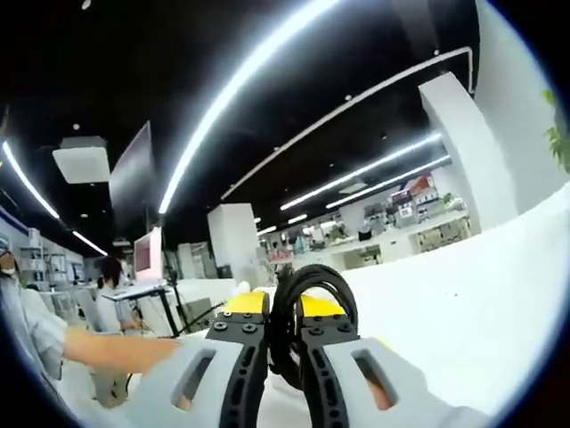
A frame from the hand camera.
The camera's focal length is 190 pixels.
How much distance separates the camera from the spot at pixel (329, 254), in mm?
Roughly 2813 millimeters.
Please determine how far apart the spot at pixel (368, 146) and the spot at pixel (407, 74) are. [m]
About 2.115 meters.
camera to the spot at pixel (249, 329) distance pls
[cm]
That's 6.8 centimeters.
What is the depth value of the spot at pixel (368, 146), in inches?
The camera is 147.8 inches from the spot at pixel (368, 146).
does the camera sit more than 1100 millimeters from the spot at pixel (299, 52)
Yes.
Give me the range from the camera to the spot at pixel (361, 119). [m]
Depth: 2.921 meters.
